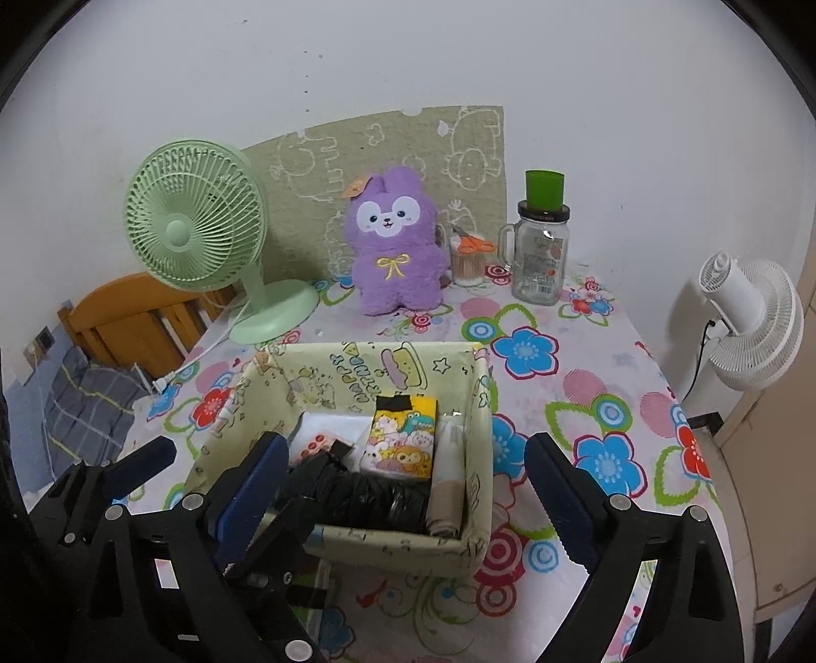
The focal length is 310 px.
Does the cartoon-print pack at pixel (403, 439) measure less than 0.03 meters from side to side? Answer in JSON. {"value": false}
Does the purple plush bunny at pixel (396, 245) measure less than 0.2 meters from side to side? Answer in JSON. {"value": true}
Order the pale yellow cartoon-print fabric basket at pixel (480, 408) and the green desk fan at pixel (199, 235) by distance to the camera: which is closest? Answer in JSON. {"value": "pale yellow cartoon-print fabric basket"}
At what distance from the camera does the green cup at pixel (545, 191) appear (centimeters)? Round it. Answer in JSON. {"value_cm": 33}
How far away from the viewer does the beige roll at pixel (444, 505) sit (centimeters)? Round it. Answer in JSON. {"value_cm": 17}
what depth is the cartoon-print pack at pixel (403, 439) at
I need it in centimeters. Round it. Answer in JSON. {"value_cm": 22}
